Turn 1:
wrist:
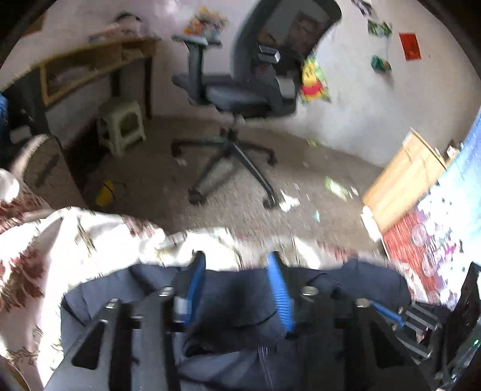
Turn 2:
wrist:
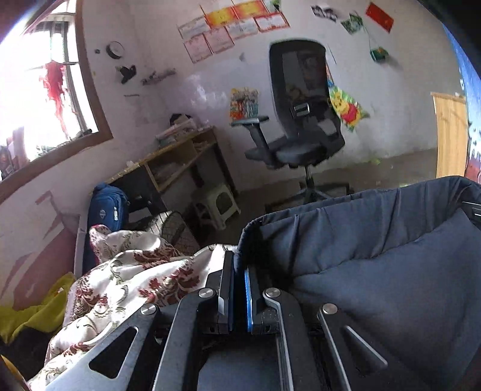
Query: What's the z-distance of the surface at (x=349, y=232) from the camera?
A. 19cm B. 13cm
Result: B. 13cm
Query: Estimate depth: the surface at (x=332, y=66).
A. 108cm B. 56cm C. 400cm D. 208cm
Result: A. 108cm
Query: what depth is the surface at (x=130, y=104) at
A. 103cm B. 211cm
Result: A. 103cm
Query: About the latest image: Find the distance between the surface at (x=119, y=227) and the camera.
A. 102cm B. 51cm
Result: B. 51cm
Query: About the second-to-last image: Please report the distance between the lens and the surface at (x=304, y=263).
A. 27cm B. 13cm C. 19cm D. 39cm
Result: A. 27cm
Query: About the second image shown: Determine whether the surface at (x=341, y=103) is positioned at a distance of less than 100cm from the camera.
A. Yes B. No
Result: B. No
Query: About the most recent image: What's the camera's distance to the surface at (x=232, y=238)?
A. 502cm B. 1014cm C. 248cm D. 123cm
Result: D. 123cm
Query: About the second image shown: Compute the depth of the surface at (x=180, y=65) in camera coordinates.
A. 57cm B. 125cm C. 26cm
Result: B. 125cm
